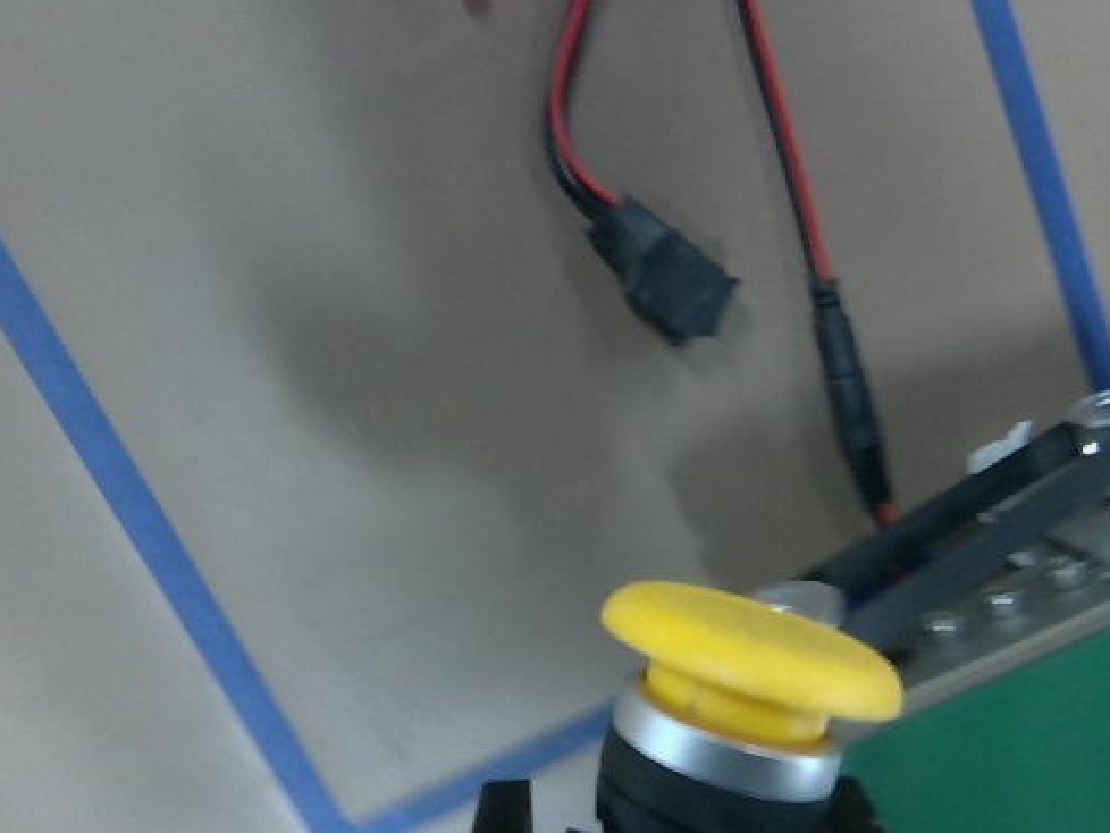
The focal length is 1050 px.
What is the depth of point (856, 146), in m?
0.263
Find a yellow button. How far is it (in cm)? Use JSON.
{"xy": [752, 672], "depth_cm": 12.7}
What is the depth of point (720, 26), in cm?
25.1
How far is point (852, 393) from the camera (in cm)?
26.9
